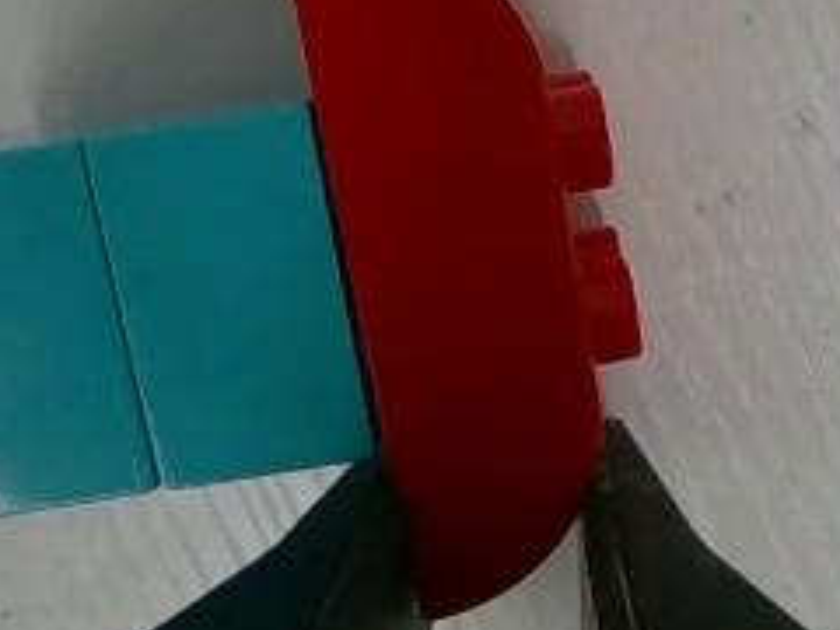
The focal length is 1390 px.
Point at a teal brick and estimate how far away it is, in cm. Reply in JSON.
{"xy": [211, 208], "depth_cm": 12.2}
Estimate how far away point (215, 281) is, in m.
0.123
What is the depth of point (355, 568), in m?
0.104
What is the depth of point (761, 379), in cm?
15.2
